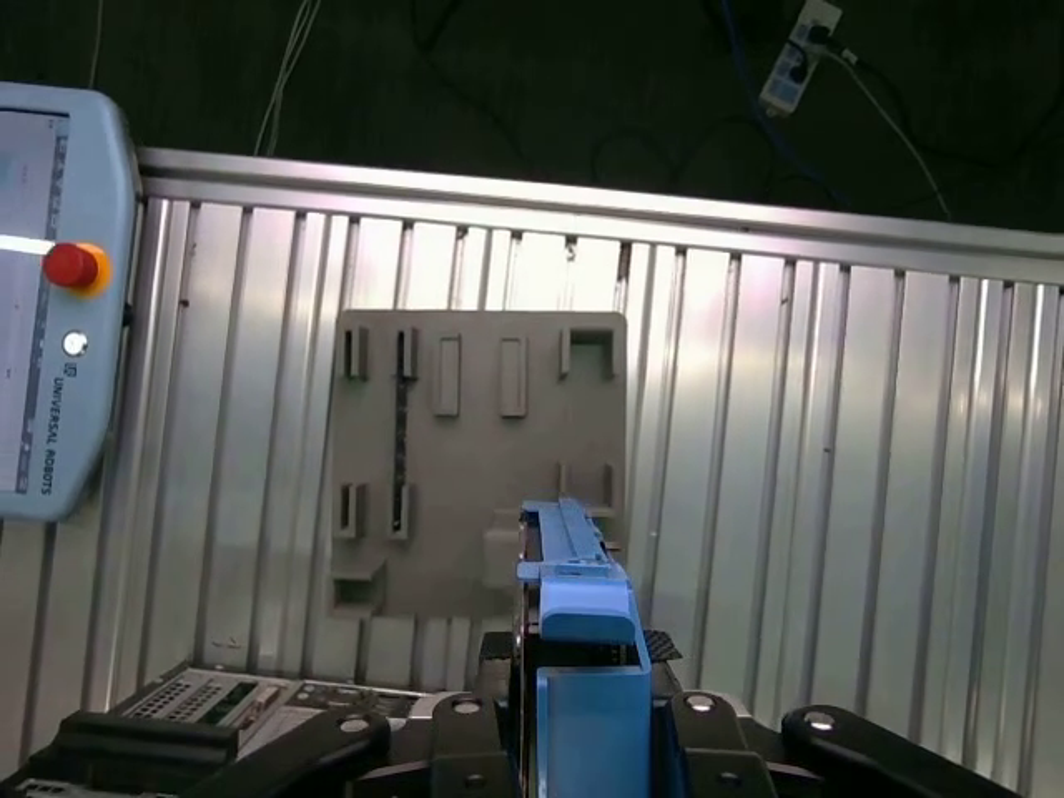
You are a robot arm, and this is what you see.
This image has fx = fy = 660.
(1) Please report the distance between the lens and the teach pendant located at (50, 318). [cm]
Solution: Roughly 44.1 cm.
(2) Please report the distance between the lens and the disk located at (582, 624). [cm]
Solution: Roughly 12.5 cm.
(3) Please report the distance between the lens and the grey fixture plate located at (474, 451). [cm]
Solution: Roughly 46.6 cm.
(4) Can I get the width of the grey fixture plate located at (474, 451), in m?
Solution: About 0.207 m across.
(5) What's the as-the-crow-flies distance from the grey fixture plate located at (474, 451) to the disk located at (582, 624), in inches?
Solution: About 13.6 in apart.
